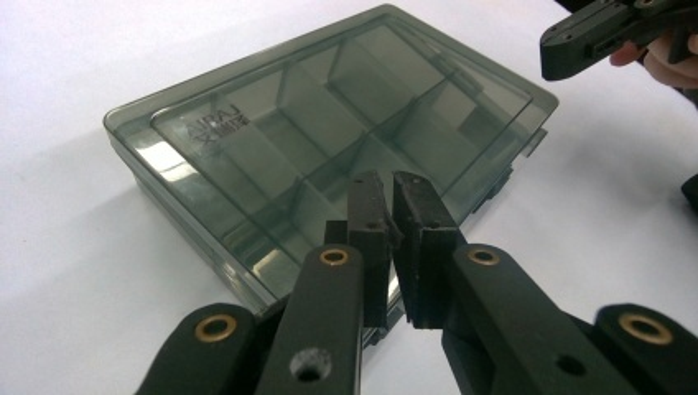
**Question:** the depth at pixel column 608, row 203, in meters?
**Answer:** 0.284 meters.

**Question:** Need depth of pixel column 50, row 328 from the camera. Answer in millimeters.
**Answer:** 141 millimeters.

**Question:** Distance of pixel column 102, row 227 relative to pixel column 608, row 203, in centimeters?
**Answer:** 34.5 centimeters.

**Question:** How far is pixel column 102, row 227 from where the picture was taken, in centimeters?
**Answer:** 16.5 centimeters.

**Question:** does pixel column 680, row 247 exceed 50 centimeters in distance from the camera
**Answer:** No.

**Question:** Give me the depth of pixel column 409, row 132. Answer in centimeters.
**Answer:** 22.9 centimeters.

